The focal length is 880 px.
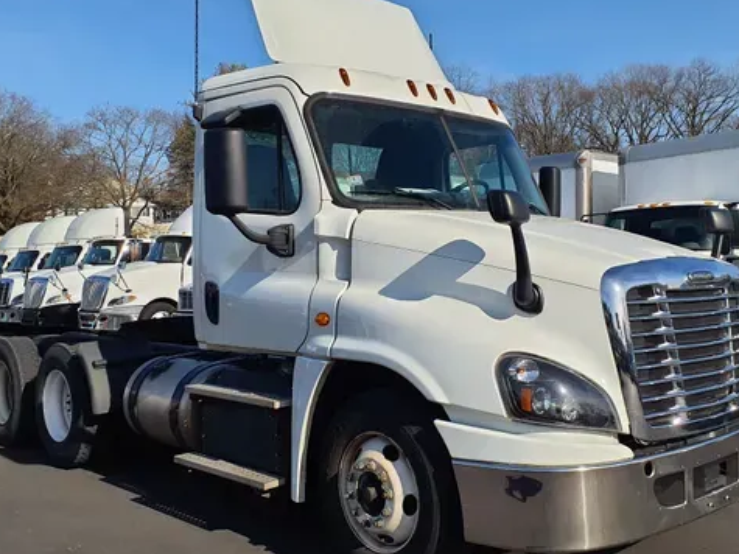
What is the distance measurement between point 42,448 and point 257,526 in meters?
3.11

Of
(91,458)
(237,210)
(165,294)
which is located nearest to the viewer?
(237,210)

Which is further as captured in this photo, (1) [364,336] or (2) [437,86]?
(2) [437,86]

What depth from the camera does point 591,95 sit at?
47.9 metres

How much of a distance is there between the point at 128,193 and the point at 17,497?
5329 centimetres

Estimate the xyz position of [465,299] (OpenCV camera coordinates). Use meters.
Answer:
(0.44, 0.10, 4.01)

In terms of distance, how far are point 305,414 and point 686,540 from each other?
2299 mm

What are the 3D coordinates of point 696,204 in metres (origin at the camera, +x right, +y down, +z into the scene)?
(4.64, -1.03, 12.26)

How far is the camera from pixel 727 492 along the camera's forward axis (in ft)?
13.4

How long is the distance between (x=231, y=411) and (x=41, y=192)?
5158 cm

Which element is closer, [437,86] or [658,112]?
[437,86]

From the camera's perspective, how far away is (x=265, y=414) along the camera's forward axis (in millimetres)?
4742

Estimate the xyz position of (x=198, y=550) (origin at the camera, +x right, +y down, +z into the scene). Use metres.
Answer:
(-0.96, 1.53, 5.05)

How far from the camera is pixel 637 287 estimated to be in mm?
3805

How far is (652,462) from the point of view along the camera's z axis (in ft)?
12.2

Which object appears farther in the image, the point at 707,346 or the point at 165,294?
the point at 165,294

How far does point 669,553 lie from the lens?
4729 mm

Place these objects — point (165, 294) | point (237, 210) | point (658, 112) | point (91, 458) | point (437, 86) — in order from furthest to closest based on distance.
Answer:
point (658, 112) → point (165, 294) → point (91, 458) → point (437, 86) → point (237, 210)

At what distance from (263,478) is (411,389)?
40.5 inches

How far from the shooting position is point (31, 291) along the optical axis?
20.0 m

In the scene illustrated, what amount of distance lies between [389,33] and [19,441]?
179 inches

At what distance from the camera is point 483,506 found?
148 inches

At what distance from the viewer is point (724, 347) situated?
13.7 ft
